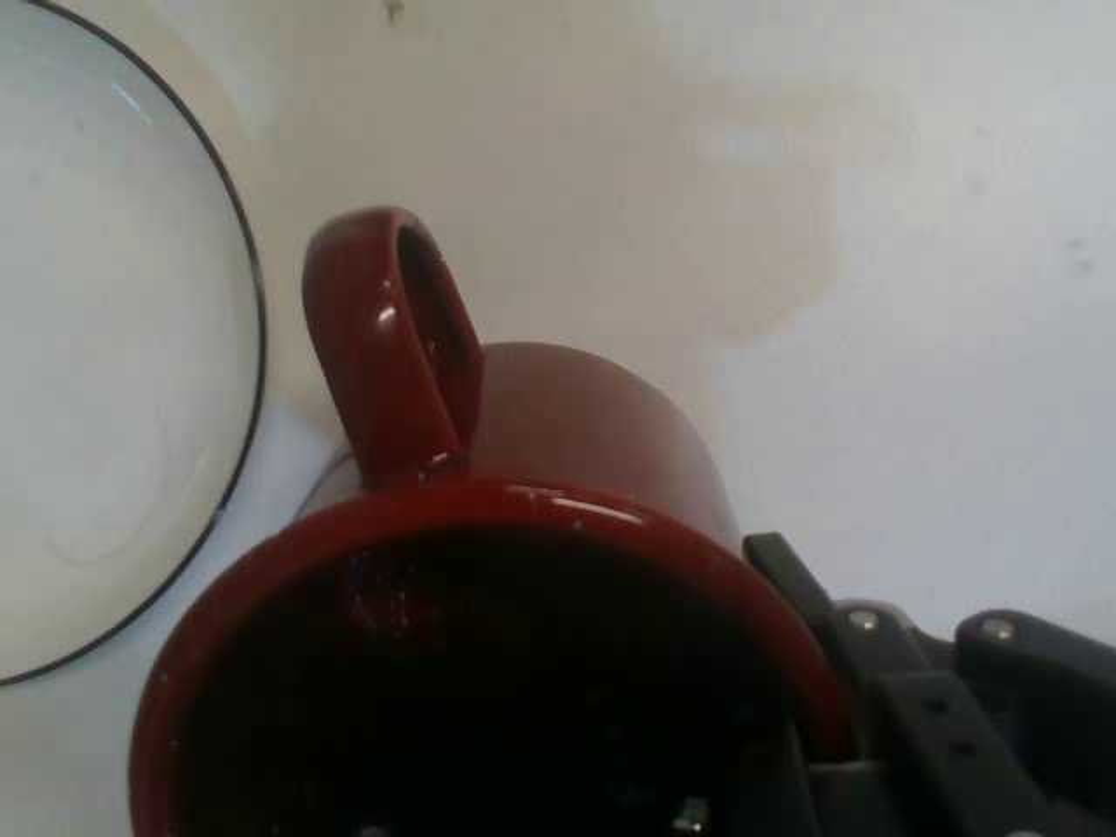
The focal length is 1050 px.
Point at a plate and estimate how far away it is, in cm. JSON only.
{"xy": [105, 349], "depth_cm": 29.7}
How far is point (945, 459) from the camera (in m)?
0.28
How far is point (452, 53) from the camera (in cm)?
29.1
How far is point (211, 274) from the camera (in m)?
0.29
